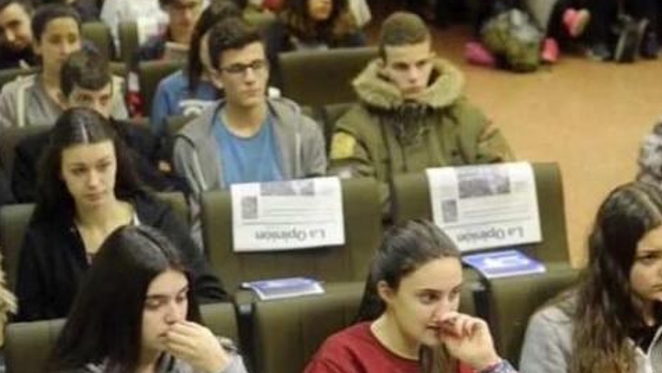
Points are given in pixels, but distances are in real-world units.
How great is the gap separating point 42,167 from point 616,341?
144 centimetres

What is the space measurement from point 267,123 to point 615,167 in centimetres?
266

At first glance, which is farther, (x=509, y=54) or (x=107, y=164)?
(x=509, y=54)

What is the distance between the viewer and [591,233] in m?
3.12

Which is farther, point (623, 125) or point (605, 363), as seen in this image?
point (623, 125)

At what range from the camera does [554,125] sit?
7.67m

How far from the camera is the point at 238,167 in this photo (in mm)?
4585

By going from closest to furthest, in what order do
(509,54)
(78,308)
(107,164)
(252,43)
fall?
(78,308)
(107,164)
(252,43)
(509,54)

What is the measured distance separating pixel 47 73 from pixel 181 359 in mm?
2505

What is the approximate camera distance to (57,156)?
11.9ft

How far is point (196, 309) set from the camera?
2.93 m

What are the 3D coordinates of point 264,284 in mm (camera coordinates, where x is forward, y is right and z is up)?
(3835, -162, -240)

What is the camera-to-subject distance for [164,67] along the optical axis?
5.61 metres

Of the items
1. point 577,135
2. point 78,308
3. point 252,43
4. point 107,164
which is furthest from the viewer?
point 577,135

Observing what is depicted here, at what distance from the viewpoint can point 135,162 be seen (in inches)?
169

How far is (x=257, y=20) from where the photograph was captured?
6237 millimetres

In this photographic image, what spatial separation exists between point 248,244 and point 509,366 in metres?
1.30

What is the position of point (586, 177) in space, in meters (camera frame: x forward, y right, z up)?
(6.74, 1.09, 0.04)

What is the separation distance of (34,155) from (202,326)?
5.66ft

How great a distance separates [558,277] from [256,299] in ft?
2.19

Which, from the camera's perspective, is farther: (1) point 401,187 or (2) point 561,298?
(1) point 401,187

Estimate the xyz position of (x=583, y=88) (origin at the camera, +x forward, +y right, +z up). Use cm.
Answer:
(845, 135, 52)

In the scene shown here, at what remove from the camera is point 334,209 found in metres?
4.11
